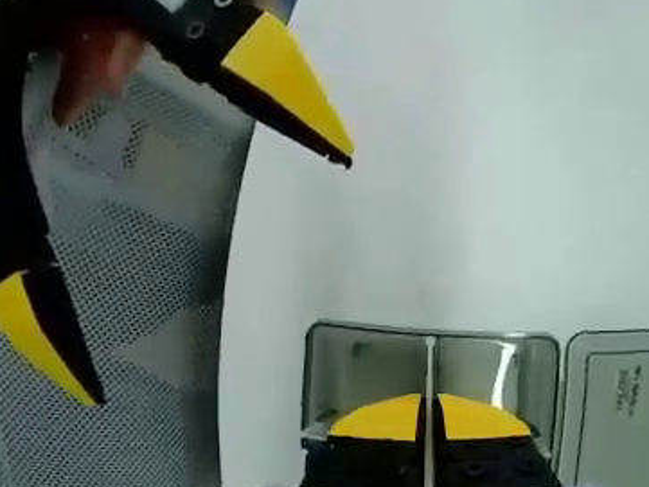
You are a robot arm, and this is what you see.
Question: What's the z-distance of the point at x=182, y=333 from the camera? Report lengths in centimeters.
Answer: That's 25.1 cm.

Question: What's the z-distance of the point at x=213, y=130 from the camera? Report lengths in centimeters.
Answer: That's 25.7 cm.

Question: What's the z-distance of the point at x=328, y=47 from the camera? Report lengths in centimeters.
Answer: That's 27.2 cm.

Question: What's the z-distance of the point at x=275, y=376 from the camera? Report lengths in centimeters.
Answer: That's 22.4 cm.

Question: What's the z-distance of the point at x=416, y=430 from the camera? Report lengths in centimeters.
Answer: That's 8.3 cm.

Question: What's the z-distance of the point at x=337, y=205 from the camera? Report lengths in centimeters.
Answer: That's 23.6 cm.

